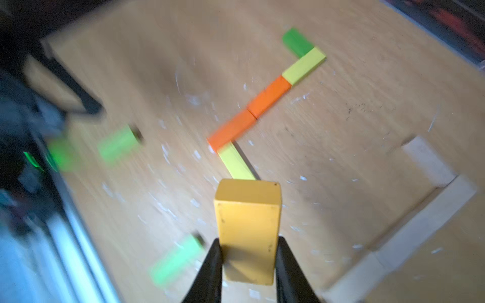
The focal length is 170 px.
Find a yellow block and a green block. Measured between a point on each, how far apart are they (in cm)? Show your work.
Yellow block: pixel (246, 200), depth ≈ 7.6 cm
Green block: pixel (295, 41), depth ≈ 33.9 cm
Difference across the image ≈ 24.5 cm
Depth difference = 33.9 - 7.6 = 26.3 cm
Straight-line distance = sqrt(difference across the image^2 + depth difference^2) = sqrt(24.5^2 + 26.3^2) = 35.9 cm
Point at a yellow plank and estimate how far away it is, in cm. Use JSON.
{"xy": [231, 158], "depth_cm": 28.3}
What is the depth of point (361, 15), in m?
0.370
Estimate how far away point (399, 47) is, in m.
0.345
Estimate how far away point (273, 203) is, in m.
0.075
